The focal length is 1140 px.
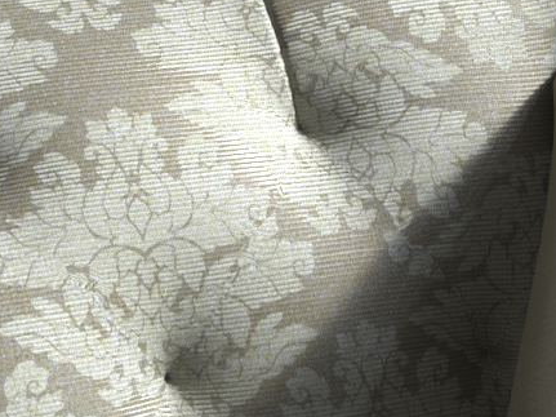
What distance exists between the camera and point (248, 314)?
69cm

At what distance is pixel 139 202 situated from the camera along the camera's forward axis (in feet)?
2.21

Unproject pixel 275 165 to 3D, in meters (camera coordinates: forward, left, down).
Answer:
(0.71, 0.00, -0.03)

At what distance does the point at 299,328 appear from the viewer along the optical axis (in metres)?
0.69

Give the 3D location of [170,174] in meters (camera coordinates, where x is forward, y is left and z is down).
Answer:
(0.68, 0.06, -0.02)

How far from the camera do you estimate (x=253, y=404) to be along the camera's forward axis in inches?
27.0

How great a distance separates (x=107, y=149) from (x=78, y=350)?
12 cm

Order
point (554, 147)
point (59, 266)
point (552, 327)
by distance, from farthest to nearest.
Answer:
1. point (554, 147)
2. point (59, 266)
3. point (552, 327)

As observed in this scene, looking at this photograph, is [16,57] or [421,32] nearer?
[16,57]

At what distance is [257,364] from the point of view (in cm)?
69

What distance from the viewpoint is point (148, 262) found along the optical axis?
0.67 meters

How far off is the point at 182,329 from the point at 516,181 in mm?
231

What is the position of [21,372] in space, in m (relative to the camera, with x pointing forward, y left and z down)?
(0.64, 0.14, 0.09)

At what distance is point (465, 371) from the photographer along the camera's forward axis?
733 millimetres

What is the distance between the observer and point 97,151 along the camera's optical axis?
2.21 ft

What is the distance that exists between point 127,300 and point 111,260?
0.08 ft

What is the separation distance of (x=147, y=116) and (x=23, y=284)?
127 millimetres

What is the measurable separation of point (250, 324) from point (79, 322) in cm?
10

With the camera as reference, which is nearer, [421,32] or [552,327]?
[552,327]

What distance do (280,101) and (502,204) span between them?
153 mm

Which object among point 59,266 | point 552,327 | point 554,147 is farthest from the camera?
point 554,147

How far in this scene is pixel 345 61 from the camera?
2.39 feet

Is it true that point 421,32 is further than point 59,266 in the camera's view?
Yes
